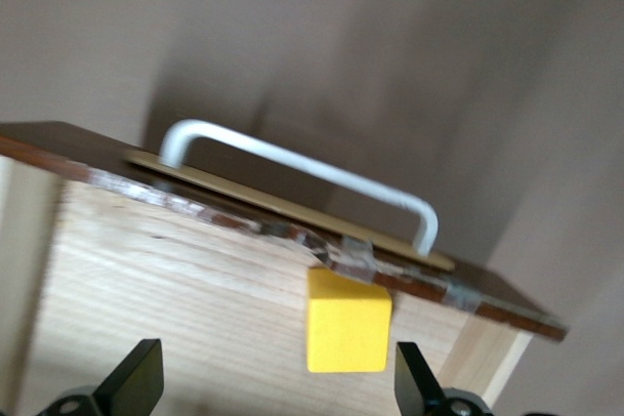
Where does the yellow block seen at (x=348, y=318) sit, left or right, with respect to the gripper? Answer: right
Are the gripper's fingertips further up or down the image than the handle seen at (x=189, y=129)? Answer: down
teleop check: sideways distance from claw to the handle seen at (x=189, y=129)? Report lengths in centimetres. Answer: left: 5.4
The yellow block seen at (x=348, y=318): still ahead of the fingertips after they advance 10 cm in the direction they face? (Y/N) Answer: N
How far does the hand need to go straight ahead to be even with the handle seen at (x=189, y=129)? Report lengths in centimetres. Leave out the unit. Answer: 6.4
